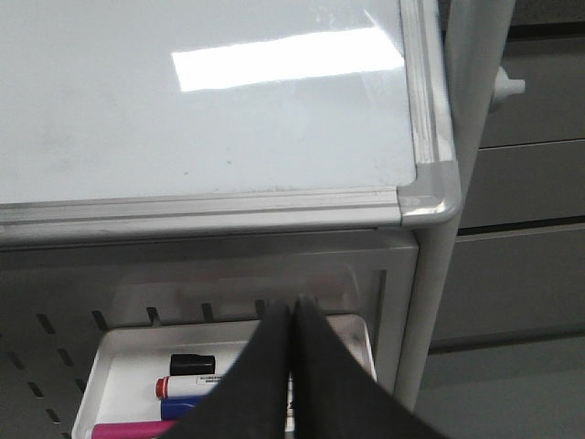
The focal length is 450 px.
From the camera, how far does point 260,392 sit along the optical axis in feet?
0.237

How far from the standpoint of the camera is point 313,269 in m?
0.315

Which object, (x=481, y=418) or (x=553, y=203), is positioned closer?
(x=553, y=203)

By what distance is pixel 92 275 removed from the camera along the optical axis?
310 mm

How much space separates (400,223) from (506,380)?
1118 mm

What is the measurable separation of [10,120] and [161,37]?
9.1cm

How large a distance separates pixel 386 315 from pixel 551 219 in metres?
0.676

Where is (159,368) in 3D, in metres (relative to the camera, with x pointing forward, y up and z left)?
(0.343, -0.120, 0.104)

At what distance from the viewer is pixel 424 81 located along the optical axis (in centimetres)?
24.0

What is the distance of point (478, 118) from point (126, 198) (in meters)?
0.187

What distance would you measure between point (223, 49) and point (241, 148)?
0.190 ft

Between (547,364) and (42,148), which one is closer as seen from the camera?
(42,148)

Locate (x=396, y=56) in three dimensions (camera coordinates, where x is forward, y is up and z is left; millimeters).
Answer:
(246, 84, -55)

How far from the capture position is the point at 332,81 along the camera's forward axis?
245mm

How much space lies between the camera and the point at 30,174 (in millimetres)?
233

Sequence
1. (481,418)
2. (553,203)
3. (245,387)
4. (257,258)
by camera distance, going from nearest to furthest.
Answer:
(245,387) < (257,258) < (553,203) < (481,418)

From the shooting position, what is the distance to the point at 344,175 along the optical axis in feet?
0.766

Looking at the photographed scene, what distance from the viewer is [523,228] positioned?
2.911ft

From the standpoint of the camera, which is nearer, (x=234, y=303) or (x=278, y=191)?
(x=278, y=191)

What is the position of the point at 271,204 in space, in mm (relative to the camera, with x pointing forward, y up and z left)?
(229, 3, 13)

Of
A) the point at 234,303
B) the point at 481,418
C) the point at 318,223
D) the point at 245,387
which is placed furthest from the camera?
the point at 481,418

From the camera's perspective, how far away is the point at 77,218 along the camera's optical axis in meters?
0.227

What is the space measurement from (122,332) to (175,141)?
0.619 ft
